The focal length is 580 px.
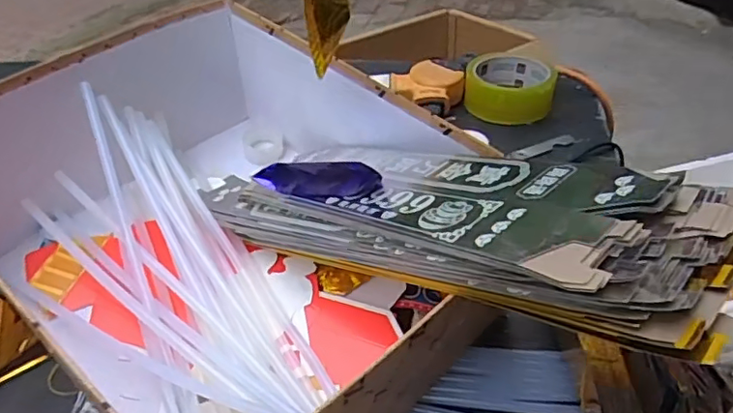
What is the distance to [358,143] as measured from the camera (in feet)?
1.430

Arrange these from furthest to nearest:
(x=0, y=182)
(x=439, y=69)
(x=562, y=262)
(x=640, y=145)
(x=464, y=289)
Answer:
(x=640, y=145), (x=439, y=69), (x=0, y=182), (x=464, y=289), (x=562, y=262)

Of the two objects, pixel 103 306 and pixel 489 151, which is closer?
pixel 489 151

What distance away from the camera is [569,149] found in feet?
1.840

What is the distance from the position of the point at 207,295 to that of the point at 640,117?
1446 millimetres

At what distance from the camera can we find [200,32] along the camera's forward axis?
18.12 inches

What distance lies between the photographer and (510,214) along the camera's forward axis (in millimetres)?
261

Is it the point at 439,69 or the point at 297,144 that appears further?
the point at 439,69

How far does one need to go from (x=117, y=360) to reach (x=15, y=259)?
0.121 m

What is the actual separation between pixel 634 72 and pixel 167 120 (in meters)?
1.608

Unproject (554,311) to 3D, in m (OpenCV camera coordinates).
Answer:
(0.075, 0.042, 0.226)

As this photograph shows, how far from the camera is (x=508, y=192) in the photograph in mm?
282

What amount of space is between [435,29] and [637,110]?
2.047ft

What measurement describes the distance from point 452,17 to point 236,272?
3.703ft

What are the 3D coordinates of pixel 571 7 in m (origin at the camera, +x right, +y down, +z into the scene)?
(0.749, -0.729, 2.114)

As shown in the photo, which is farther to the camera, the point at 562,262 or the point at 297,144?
the point at 297,144

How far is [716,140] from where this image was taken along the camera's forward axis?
54.37 inches

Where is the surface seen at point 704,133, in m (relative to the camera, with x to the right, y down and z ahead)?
(0.823, -0.176, 1.394)

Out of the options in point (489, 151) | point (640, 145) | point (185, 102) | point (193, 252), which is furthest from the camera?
point (640, 145)

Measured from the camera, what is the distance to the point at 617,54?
1.805 m

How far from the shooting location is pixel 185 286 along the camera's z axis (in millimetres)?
367

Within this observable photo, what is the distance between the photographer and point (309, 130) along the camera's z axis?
477mm

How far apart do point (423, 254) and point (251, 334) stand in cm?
13.4
